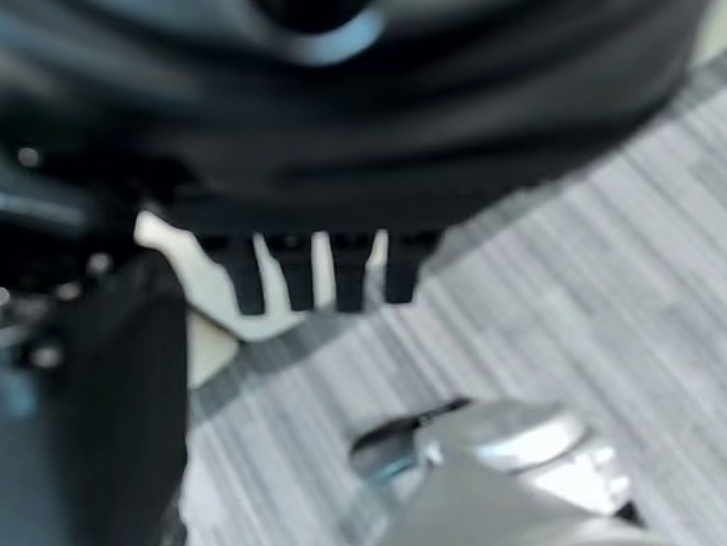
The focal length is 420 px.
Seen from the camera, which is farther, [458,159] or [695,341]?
[695,341]

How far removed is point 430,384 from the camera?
0.641m

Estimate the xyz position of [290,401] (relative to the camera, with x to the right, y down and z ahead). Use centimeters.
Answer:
(-11.6, 20.5, 65.0)

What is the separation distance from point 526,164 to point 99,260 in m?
0.066

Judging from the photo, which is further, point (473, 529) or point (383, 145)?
point (473, 529)

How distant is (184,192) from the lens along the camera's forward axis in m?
0.065

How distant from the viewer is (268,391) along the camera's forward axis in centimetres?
65.9

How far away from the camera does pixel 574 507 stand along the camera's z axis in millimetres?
194

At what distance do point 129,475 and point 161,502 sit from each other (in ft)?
0.049

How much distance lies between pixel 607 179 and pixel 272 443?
70.7 cm

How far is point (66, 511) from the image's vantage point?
6.0 centimetres

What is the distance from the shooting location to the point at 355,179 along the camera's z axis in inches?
2.58

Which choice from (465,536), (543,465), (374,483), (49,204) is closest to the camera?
(49,204)

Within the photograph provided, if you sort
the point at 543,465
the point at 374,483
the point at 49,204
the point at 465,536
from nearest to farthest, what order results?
the point at 49,204, the point at 465,536, the point at 543,465, the point at 374,483

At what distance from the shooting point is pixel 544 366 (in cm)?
64.8

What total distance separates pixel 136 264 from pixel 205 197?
1.6cm

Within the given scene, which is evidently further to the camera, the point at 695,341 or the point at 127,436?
the point at 695,341

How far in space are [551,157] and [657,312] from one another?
74.1 cm

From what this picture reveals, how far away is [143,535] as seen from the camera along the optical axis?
0.250 feet

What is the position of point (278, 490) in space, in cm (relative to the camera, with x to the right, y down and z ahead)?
(-12.9, 33.0, 60.6)

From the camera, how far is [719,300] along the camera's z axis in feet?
2.190

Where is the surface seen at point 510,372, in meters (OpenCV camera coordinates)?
(0.224, 0.153, 0.646)
